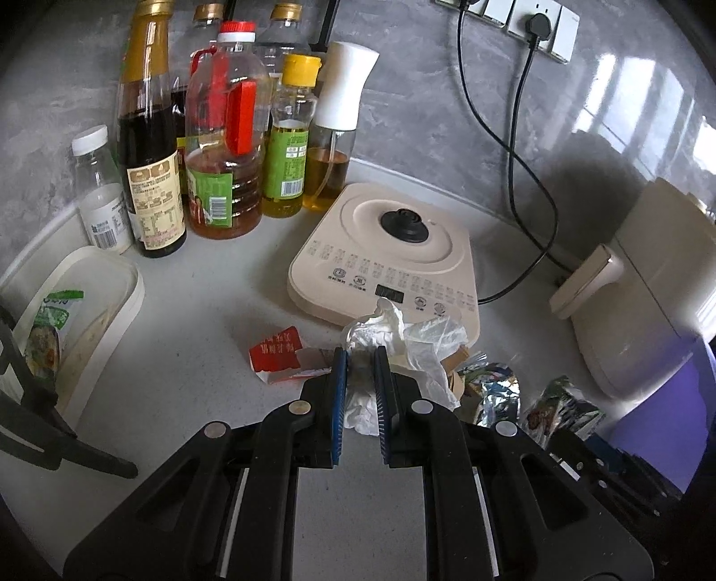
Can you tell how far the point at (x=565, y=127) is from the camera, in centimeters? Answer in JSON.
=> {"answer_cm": 23.4}
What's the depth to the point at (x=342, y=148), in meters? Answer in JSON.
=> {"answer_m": 0.288}
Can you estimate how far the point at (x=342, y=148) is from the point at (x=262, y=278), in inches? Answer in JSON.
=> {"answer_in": 6.8}
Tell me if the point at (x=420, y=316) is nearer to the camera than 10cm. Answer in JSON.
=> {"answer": false}
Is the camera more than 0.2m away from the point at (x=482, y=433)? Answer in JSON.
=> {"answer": false}
